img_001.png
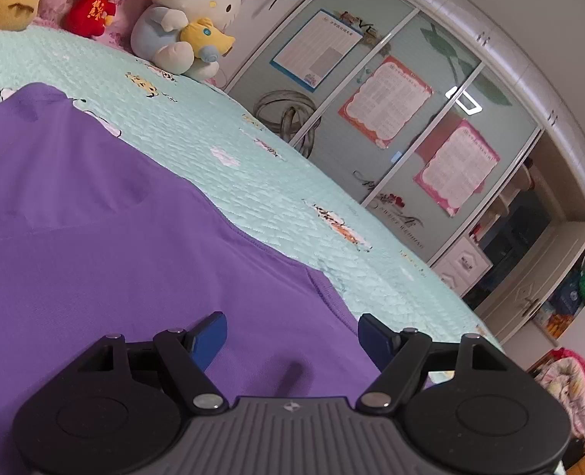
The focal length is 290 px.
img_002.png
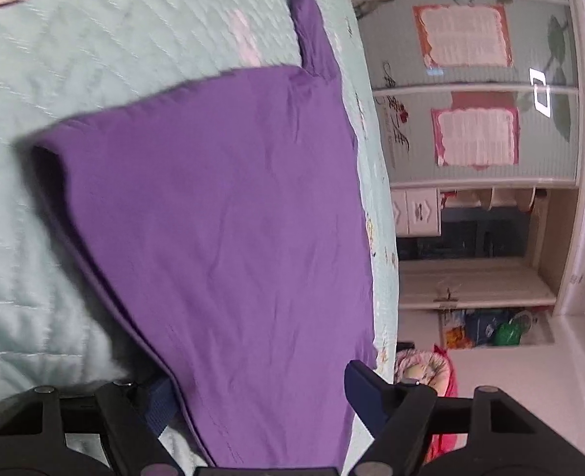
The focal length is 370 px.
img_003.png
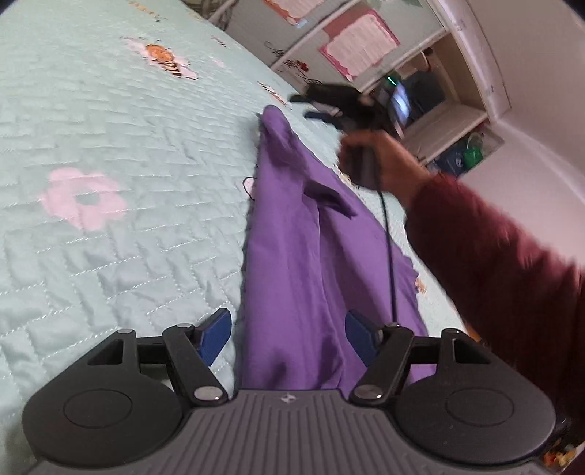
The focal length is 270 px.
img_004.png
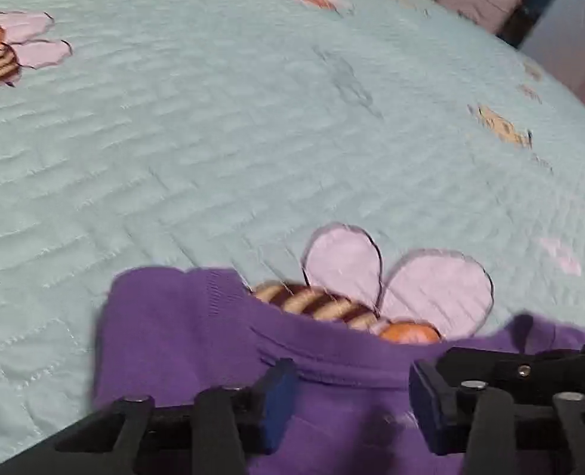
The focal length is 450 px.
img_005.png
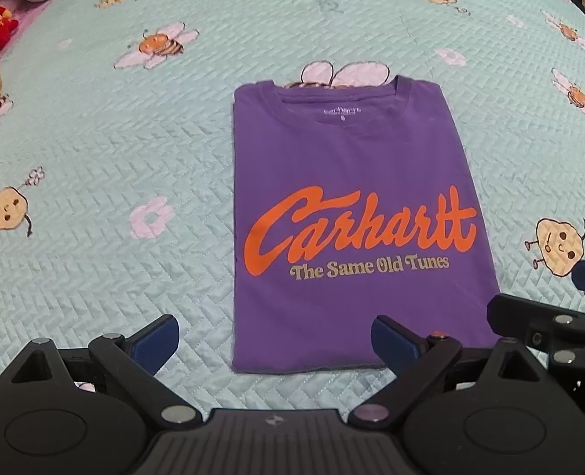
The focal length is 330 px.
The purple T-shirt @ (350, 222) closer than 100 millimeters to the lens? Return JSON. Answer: {"value": false}
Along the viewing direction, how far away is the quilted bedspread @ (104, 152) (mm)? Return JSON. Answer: {"value_mm": 361}
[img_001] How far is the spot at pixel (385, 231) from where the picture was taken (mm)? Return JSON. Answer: {"value_mm": 991}
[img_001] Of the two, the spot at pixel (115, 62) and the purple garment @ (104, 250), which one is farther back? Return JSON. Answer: {"value": "spot at pixel (115, 62)"}
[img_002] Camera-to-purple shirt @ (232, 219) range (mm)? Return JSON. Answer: {"value_mm": 208}
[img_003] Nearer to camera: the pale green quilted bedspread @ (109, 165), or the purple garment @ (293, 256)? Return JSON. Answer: {"value": "pale green quilted bedspread"}
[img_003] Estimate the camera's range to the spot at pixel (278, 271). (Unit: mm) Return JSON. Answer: {"value_mm": 205}
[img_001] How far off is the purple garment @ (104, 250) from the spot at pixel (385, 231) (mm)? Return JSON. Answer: {"value_mm": 973}
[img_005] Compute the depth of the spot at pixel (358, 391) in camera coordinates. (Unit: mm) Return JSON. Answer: {"value_mm": 260}
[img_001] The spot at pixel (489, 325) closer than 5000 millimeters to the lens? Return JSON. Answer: {"value": true}
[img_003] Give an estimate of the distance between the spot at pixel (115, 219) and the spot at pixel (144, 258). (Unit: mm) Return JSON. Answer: {"value_mm": 27}
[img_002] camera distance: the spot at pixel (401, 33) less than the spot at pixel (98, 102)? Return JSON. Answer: {"value": false}
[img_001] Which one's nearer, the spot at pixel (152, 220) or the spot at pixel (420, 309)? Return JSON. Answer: {"value": "spot at pixel (152, 220)"}
